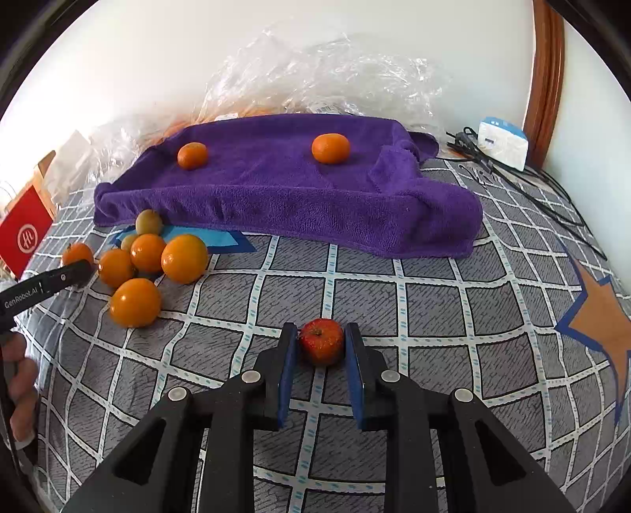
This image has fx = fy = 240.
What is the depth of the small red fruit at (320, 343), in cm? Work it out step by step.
True span ≈ 2.3 cm
Edge pixels: (320, 366), (322, 318)
Apparent span = √((322 - 320)² + (366 - 318)²) = 48 px
Depth = focal length · true span / apparent span = 240 · 2.3 / 48 = 11.5 cm
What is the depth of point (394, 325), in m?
0.126
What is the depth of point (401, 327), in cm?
12.5
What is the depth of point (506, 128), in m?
0.253
